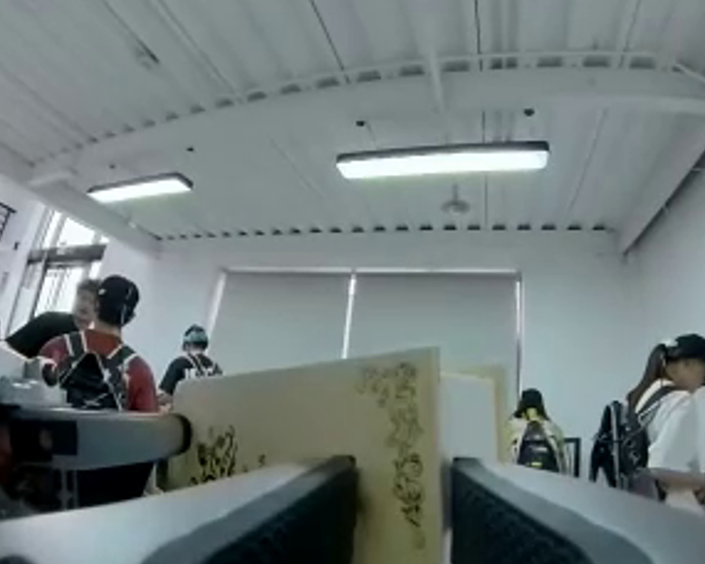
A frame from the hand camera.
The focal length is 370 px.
I want to know how far the point at <617, 129> is from the camera.
180 cm
Estimate the distance from the camera to the point at <669, 233>.
215 cm
Relative to the camera, is the point at <206, 100> farther off than the point at <493, 18>?
yep
Taking depth into account, what's the distance between the point at <525, 275> and the point at <701, 359>?
225 cm
Out of the point at <525, 275> and the point at <701, 359>, which is closer in?
the point at <701, 359>
